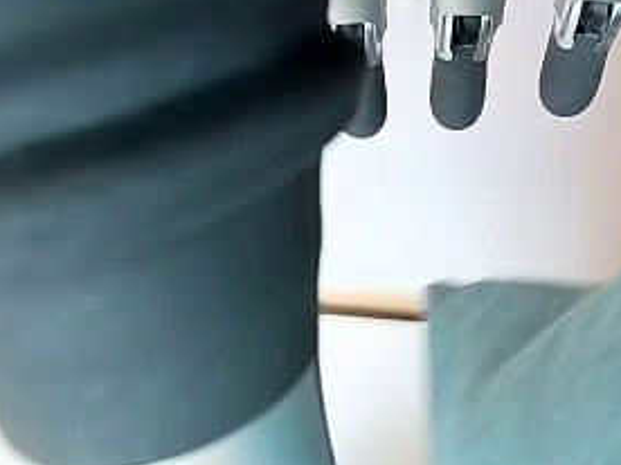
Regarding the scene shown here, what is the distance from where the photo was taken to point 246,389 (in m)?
0.077

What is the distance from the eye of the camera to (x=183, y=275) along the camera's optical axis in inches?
2.64

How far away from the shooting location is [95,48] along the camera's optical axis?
5.3 centimetres

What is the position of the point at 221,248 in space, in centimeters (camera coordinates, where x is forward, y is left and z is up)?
(6.7, 0.8, -0.1)

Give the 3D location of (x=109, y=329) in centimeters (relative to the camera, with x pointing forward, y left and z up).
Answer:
(6.8, 1.8, -0.9)

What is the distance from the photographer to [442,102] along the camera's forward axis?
18.6 cm

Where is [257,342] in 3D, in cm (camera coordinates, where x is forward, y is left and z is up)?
(7.5, 0.5, -1.2)

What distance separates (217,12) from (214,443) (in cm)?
4.7

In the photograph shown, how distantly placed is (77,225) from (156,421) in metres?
0.026

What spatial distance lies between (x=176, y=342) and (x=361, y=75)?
3.3 centimetres

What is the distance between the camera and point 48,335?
0.223 feet

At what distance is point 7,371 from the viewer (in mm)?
71

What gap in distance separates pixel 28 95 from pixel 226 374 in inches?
1.37

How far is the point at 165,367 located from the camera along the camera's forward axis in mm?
72

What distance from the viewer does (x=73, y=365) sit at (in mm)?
70

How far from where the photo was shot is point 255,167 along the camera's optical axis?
0.063 meters
